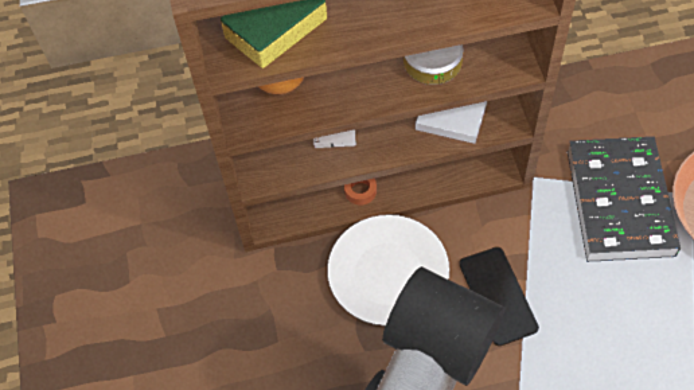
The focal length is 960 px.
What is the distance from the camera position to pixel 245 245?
156.6 cm

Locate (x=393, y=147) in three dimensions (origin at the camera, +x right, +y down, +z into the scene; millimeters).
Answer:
(72, -74, 1484)

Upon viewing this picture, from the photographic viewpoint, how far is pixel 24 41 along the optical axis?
9.076 feet

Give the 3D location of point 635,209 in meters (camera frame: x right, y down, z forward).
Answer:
(0.474, 0.023, 1.554)

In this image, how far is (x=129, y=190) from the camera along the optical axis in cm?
165.5

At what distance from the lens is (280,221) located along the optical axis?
5.222 ft

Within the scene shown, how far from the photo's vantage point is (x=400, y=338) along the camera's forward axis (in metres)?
1.17

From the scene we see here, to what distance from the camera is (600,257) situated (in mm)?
1538

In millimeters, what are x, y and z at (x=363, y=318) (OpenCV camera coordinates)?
(26, 191, 1492)

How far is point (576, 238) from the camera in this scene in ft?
5.14

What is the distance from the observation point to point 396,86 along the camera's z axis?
1.37m

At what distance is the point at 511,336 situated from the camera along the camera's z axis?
4.854 ft
